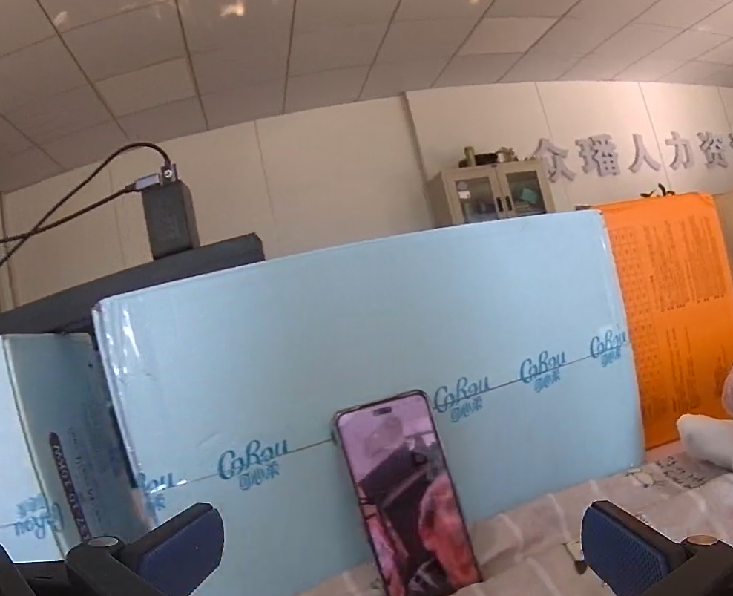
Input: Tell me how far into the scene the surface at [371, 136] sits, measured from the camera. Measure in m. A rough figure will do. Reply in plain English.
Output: I'd say 4.3 m.
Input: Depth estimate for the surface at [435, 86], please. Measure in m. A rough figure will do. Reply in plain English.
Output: 4.3 m, roughly.
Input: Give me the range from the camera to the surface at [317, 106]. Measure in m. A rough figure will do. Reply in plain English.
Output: I'd estimate 4.2 m.
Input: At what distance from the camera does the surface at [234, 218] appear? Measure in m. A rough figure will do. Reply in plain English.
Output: The camera is 4.0 m from the surface at [234, 218].
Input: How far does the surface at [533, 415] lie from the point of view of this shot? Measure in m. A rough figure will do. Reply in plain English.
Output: It's 0.5 m away.
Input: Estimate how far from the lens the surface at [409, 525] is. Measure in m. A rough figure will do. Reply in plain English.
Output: 0.4 m or so.
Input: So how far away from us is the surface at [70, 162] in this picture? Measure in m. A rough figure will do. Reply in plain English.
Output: That's 3.8 m.
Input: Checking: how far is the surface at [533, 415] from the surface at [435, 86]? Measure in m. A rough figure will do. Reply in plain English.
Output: 4.3 m or so.
